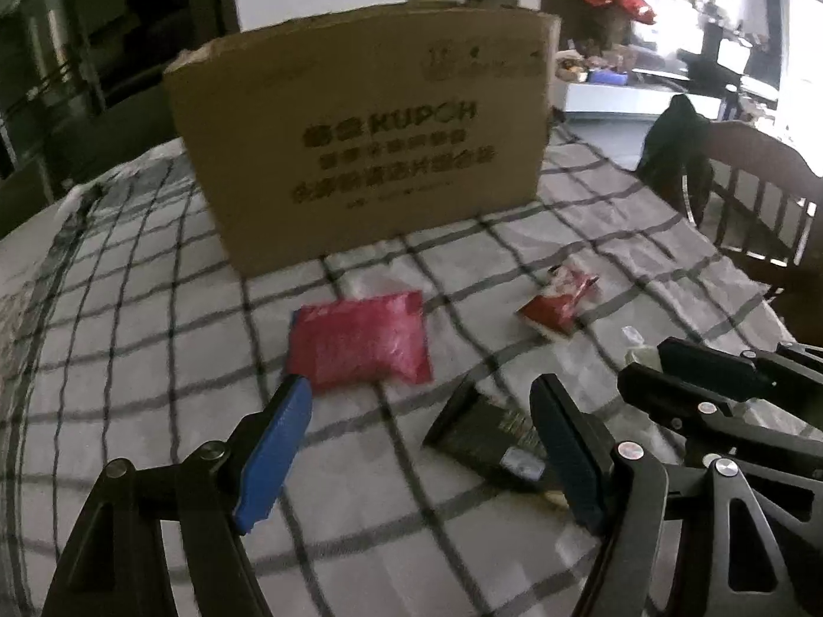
[request] With sorted(objs, key=lambda o: o.x), would the checked cloth at x=144, y=350 appear after or before a detection at the image's centre column?
[reply] before
[request] Going by the picture, should the checked cloth at x=144, y=350 be shifted right or left to make it less off-centre?
[reply] right
